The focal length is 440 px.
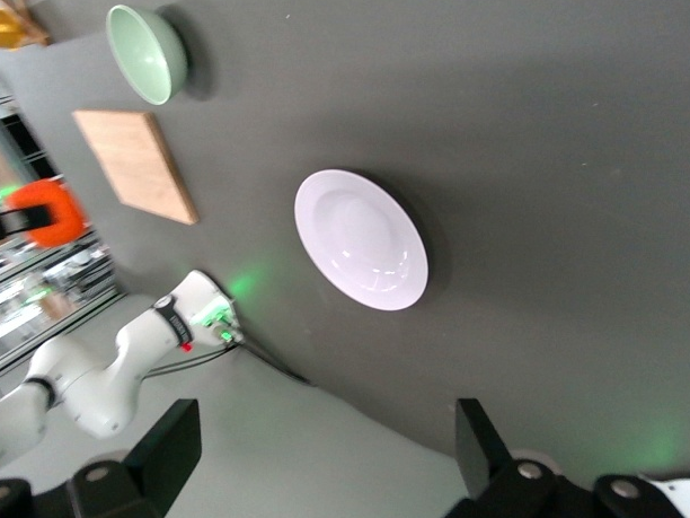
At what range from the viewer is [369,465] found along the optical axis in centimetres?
84.2

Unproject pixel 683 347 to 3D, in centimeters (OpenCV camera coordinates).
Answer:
(32.2, 8.4, 40.8)

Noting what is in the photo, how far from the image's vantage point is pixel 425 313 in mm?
624

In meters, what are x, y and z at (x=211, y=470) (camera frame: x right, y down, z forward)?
(-0.278, 0.439, 0.903)

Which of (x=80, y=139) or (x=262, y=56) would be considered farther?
(x=80, y=139)

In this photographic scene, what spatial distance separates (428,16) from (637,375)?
0.420 meters

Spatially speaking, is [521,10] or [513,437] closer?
[521,10]

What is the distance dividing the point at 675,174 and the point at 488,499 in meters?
0.356

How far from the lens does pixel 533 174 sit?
409mm

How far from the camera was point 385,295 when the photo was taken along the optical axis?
607 mm

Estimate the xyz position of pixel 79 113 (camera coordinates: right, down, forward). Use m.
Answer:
(-0.595, -0.326, 0.974)

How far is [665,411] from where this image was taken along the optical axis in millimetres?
459

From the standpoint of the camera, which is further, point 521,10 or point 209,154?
point 209,154

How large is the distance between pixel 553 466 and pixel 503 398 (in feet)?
0.445

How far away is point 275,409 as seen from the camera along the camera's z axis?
99.0 cm

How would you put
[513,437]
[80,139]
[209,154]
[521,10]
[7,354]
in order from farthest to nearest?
[7,354] → [80,139] → [209,154] → [513,437] → [521,10]

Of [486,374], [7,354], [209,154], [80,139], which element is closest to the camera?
[486,374]

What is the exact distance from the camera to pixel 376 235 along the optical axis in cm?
57.6

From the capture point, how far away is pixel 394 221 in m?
0.525

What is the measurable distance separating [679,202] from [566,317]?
171mm

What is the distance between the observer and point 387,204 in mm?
510

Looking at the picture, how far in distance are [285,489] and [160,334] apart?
0.428m

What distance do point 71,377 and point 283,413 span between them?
448mm
